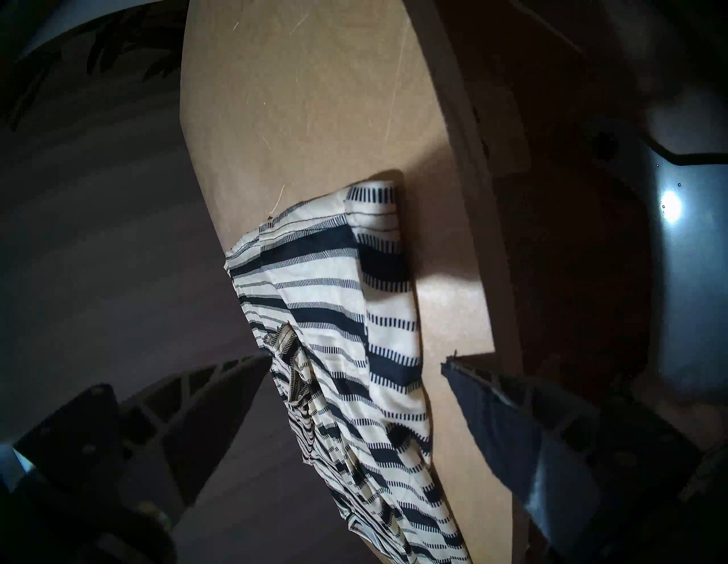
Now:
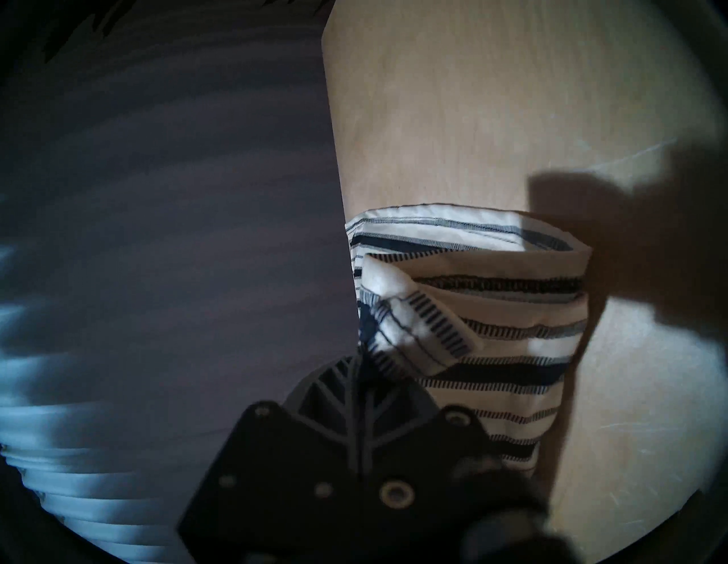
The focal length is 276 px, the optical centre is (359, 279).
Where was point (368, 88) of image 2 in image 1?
[206, 164]
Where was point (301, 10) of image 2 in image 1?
[175, 82]
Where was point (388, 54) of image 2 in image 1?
[206, 144]
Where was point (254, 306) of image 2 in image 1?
[178, 358]
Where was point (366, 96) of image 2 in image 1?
[207, 170]
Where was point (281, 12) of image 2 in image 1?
[157, 86]
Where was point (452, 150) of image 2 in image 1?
[242, 207]
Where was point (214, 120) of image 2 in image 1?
[111, 194]
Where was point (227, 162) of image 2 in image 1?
[128, 229]
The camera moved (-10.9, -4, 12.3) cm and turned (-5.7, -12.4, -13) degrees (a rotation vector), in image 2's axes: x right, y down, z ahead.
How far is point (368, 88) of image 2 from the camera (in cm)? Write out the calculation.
In image 1: (206, 164)
Lens distortion: too large to triangulate
Depth ≈ 29.8 cm
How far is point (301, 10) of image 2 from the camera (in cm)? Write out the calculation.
In image 1: (175, 82)
Lens distortion: too large to triangulate
Depth ≈ 77.1 cm
